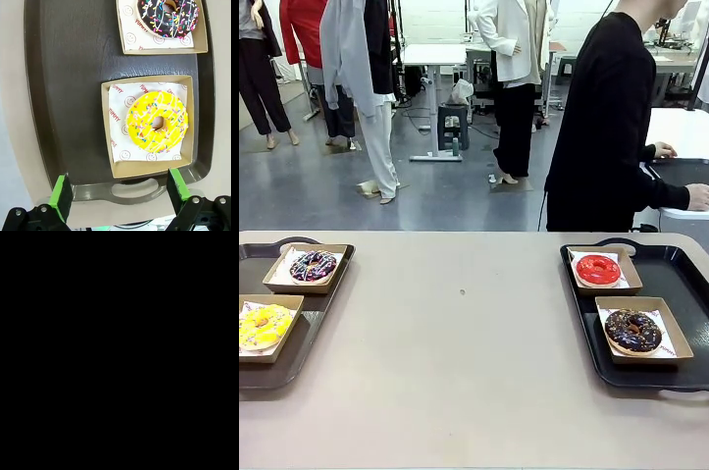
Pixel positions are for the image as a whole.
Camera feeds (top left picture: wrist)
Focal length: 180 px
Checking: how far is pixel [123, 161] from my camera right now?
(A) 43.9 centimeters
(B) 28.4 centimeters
B
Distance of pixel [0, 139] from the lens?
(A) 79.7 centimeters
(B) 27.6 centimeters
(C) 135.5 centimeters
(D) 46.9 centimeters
B
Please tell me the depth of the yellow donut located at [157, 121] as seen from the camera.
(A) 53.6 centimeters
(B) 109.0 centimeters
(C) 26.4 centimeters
C
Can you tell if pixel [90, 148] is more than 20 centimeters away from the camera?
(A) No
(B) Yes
B
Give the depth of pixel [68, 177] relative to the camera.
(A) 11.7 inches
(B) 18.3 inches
A
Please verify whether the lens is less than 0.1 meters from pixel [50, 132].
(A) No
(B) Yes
A
